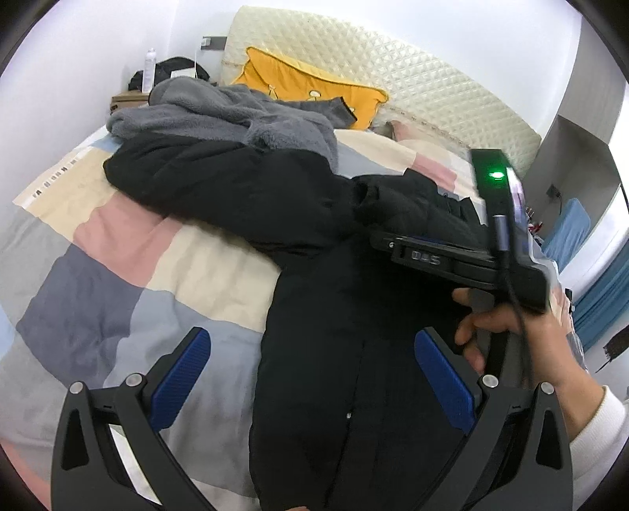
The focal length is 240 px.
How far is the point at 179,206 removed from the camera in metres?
0.285

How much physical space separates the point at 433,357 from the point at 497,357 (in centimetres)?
11.8

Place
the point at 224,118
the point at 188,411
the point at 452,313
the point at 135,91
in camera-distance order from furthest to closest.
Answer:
the point at 135,91 → the point at 224,118 → the point at 452,313 → the point at 188,411

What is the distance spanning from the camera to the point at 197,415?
154 mm

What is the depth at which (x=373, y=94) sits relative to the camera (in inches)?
31.72

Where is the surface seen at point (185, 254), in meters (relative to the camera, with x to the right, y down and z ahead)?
(-0.152, -0.005, 0.263)

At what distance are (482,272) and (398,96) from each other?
3.616 ft

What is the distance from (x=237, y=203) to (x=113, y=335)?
0.696ft

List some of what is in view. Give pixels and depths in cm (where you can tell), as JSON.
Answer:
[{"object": "yellow pillow", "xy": [315, 87], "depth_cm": 80.3}, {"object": "grey fleece garment", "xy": [236, 114], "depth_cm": 45.7}, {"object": "quilted cream headboard", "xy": [413, 79], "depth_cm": 81.0}, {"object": "bottle", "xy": [149, 67]}, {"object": "large black padded coat", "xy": [334, 354], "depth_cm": 19.9}, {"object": "patchwork bedspread", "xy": [157, 260], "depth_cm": 24.7}]

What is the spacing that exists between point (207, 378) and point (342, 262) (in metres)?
0.196

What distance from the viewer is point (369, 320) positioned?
238 millimetres

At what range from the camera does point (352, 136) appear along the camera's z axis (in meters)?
0.635

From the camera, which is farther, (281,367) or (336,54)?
(336,54)

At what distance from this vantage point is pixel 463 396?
0.061m

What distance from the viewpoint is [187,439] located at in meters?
0.134

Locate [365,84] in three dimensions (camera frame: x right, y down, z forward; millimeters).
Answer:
(241, -787, 867)

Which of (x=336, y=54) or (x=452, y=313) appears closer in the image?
(x=452, y=313)

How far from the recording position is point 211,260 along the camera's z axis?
27.2cm
